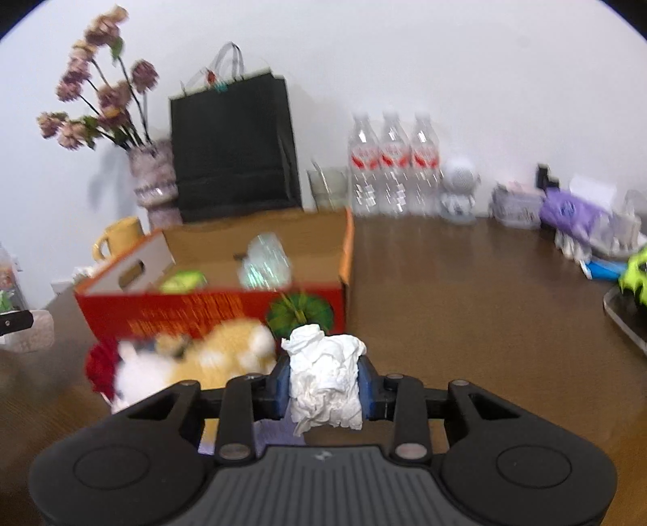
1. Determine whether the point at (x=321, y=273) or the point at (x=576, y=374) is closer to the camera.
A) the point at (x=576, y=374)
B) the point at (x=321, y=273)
A) the point at (x=576, y=374)
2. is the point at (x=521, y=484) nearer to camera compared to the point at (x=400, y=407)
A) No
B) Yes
B) Yes
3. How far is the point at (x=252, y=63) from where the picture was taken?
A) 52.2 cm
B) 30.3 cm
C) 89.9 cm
A) 52.2 cm
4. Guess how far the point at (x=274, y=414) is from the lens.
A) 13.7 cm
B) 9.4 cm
B) 9.4 cm
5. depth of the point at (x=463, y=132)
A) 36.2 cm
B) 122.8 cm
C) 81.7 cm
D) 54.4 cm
D) 54.4 cm
